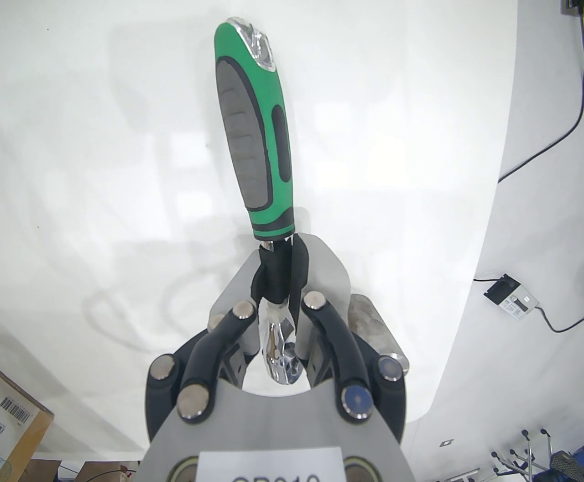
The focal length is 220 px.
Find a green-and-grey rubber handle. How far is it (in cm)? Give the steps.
Position in the image: (253, 137)
Edges: (232, 18), (281, 239)
Apparent span = √((281 − 232)² + (239 − 18)²) = 226 px
Physical span ≈ 8.7 cm
Depth = focal length × physical span / apparent span = 220 × 8.7 / 226 = 8.5 cm
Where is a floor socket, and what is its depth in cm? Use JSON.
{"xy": [511, 300], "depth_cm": 89.8}
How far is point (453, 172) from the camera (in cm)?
12.6
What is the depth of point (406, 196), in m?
0.132
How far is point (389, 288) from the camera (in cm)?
16.5
